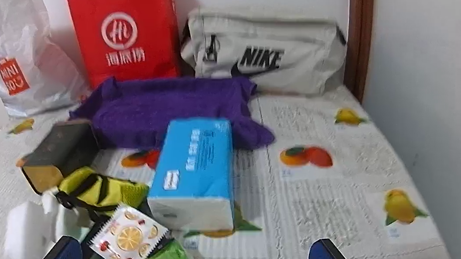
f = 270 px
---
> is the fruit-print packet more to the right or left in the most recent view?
left
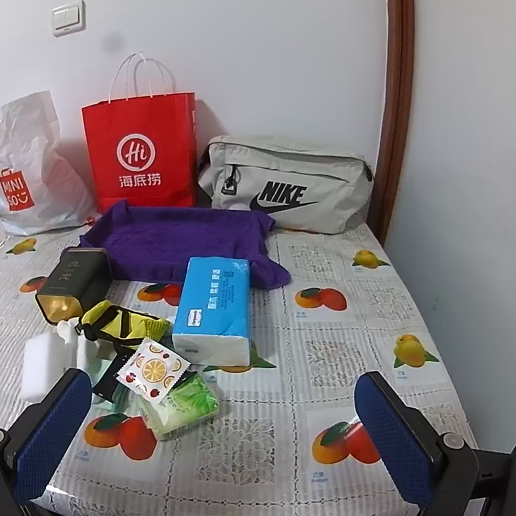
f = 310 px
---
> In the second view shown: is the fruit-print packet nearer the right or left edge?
left
